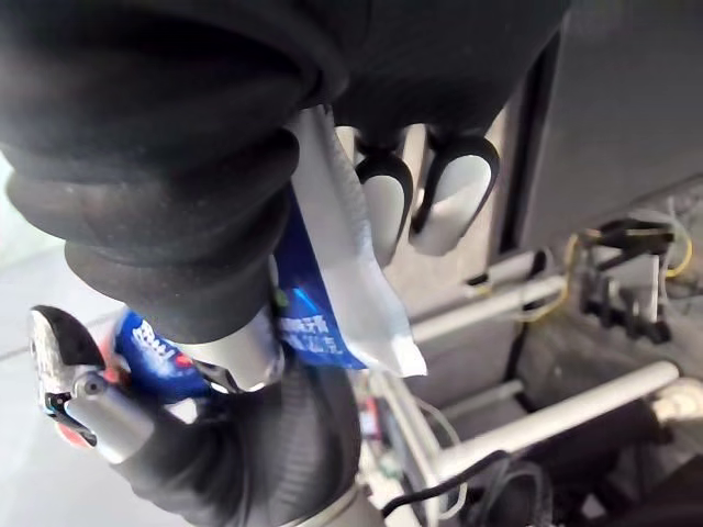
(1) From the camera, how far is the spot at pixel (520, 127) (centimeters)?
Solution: 23.4cm
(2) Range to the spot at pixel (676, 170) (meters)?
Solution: 0.315m
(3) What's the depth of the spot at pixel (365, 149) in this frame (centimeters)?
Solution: 9.0cm
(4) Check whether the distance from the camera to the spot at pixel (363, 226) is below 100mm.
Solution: yes
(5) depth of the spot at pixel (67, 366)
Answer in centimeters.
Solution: 11.5cm
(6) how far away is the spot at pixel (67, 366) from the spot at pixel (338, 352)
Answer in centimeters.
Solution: 10.0cm
